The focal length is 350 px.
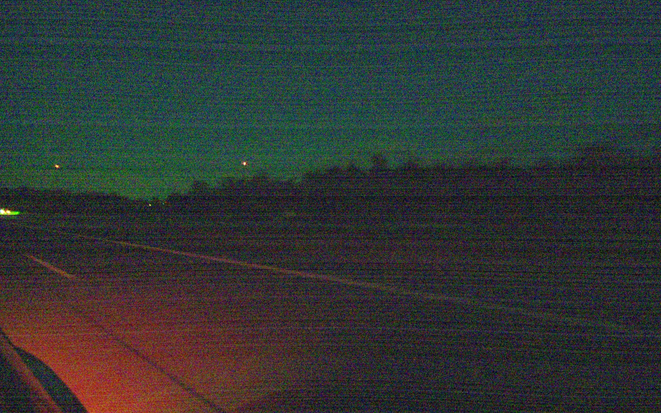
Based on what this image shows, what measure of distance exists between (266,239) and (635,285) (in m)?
9.83

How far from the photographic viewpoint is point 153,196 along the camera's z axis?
238ft

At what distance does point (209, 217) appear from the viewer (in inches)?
2317

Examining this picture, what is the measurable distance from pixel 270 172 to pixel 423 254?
43.8 metres

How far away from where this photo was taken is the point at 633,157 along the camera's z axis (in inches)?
945

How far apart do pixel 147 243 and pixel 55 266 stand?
701cm

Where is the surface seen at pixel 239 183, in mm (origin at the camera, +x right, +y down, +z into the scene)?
(-13226, -3295, 50208)

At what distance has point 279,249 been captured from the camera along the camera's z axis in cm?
1174

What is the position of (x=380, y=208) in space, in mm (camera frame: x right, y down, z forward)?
(5094, 189, 35473)

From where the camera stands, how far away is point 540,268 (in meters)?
6.77

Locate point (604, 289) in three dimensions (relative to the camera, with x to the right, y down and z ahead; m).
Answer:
(4.67, 1.37, 6.01)

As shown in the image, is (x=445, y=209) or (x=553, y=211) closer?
(x=553, y=211)

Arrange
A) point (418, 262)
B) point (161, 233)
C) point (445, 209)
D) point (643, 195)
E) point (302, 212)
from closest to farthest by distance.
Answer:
point (418, 262) < point (161, 233) < point (643, 195) < point (445, 209) < point (302, 212)

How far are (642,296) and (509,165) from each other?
74.8 metres

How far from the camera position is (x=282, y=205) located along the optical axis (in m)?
49.5

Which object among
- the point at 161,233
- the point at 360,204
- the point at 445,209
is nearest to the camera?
the point at 161,233

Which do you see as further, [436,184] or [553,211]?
[436,184]

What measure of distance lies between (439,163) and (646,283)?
107 feet

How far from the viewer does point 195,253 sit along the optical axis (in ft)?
39.6

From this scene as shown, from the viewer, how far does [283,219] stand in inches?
1812

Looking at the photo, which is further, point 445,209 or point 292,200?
point 292,200

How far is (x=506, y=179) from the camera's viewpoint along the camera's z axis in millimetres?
62980

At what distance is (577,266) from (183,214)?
66.1 m
